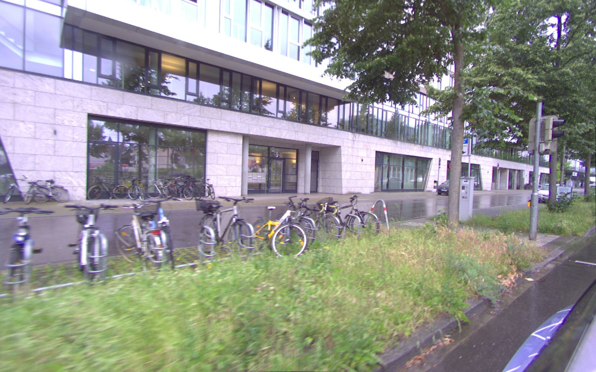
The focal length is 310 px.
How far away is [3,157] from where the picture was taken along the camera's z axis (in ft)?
38.7

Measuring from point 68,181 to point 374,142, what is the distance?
69.9 ft

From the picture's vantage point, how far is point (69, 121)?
1273 cm

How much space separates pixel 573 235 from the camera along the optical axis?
29.5 ft

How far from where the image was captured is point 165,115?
15.2 meters

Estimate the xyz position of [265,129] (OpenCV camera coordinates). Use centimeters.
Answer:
(-178, -314, 1901)

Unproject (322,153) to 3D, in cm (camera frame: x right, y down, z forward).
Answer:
(231, -228, 2510)

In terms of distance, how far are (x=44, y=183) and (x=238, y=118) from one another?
30.8ft

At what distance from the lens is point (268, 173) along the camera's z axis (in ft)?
72.5

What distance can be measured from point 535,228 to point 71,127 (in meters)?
16.6

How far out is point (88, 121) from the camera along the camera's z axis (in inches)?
569

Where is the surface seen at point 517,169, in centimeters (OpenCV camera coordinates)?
(3887, -218, 5354)

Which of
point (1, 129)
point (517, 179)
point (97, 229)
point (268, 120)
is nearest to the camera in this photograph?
point (97, 229)

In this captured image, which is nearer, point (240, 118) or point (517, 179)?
point (240, 118)

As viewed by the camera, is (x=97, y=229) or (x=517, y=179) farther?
(x=517, y=179)

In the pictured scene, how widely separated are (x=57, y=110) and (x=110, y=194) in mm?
3874

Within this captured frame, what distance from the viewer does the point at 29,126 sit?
39.1ft

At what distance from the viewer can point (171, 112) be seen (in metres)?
15.4

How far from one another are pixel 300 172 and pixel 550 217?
16.3 m

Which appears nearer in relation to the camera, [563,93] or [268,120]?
[563,93]

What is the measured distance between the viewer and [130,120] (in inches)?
575

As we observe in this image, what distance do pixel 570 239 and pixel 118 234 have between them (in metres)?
10.6

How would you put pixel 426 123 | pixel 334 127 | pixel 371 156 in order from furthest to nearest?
pixel 426 123
pixel 371 156
pixel 334 127
